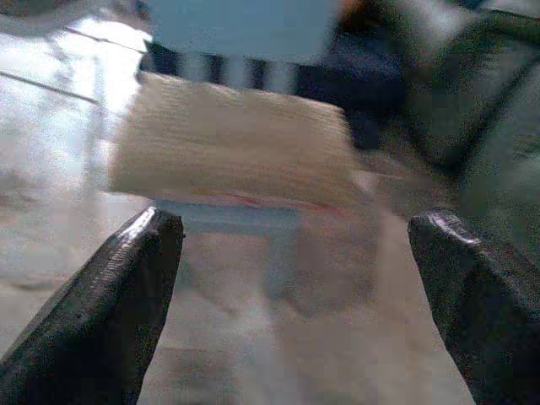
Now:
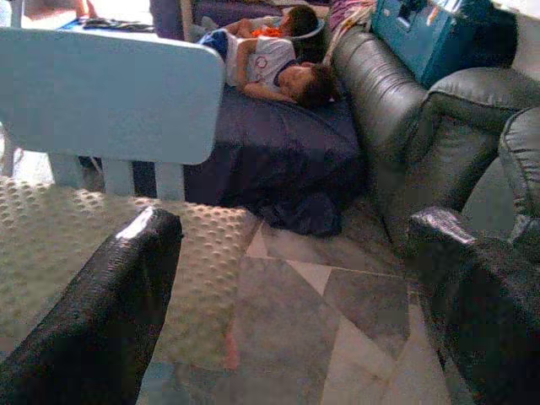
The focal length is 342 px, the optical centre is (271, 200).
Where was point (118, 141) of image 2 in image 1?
[244, 40]
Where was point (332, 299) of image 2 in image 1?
[376, 199]
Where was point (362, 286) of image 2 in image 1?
[400, 189]
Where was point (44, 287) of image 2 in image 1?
[216, 149]
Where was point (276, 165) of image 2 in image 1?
[327, 83]
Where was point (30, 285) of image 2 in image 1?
[206, 147]
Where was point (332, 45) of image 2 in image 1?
out of view
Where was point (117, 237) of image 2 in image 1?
on the gripper
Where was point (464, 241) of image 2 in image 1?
on the gripper
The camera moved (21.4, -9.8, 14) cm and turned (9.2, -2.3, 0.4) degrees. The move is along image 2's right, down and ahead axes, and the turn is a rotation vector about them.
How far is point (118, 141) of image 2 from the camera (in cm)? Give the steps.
In image 1: (244, 40)
Lens distortion: small
Without the rotation = (244, 40) rotated by (-9.2, 2.3, -0.4) degrees = (258, 103)
Shift in x = 258 − 118 = 140 px
Pixels from centre = 258 − 271 = -13 px
Depth = (focal length × move right − pixels from centre × move ahead) / shift = (342 × 21.4 − (-13) × 14) / 140 = (7318.8 − (-182)) / 140 = 7500.8 / 140 = 53.6 cm
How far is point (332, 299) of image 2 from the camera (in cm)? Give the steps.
In image 1: (376, 199)
Lens distortion: small
Without the rotation = (376, 199) rotated by (-9.2, 2.3, -0.4) degrees = (393, 254)
Shift in x = 393 − 332 = 61 px
Pixels from centre = 393 − 271 = 122 px
Depth = (focal length × move right − pixels from centre × move ahead) / shift = (342 × 21.4 − 122 × 14) / 61 = (7318.8 − 1708) / 61 = 5610.8 / 61 = 92.0 cm
